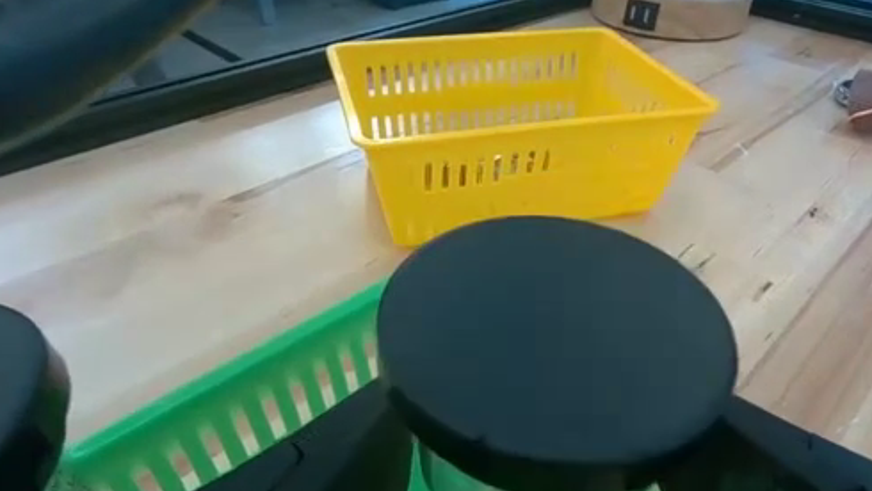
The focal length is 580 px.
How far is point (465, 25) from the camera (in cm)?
46.6
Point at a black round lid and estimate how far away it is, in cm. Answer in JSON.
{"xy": [559, 342], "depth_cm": 7.4}
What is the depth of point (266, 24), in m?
3.207
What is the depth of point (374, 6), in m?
3.489
